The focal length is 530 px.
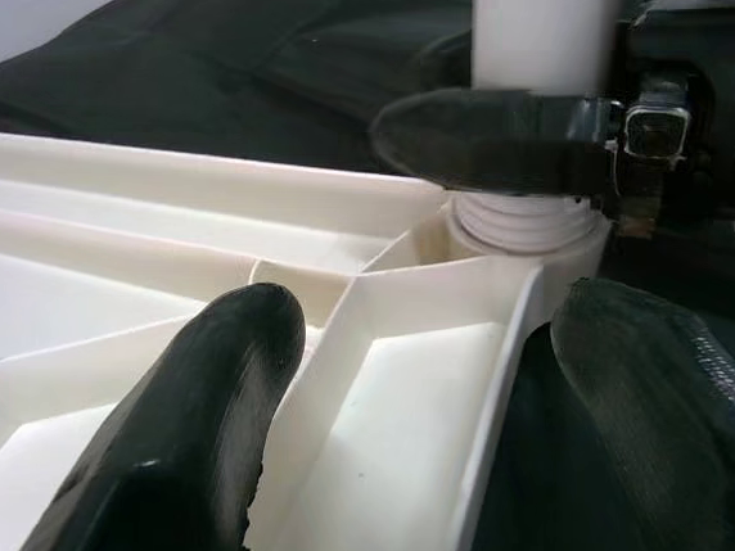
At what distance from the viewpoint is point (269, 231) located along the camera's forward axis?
21.5 centimetres

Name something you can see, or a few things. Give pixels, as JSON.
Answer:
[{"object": "rim wall", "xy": [482, 392]}]

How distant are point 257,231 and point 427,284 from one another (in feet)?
0.28

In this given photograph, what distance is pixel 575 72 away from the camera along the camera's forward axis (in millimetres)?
121

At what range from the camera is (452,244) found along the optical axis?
0.562 feet

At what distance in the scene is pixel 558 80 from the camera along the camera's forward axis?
0.399 feet

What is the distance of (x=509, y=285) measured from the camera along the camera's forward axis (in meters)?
0.16

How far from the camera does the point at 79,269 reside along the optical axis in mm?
223

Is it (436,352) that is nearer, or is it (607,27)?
(607,27)

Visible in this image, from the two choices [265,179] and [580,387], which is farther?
[265,179]

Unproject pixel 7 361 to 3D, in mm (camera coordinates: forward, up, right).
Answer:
(166, -27, -112)

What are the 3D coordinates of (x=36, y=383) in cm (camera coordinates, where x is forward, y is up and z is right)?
(17.0, -3.4, -10.6)

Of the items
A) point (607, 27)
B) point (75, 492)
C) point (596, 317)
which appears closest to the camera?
point (75, 492)

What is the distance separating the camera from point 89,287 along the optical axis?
0.706 feet

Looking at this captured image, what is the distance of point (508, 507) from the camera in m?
0.13

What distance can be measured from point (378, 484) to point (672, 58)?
0.12m

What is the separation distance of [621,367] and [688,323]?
0.01 meters

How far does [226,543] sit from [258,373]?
0.02 metres
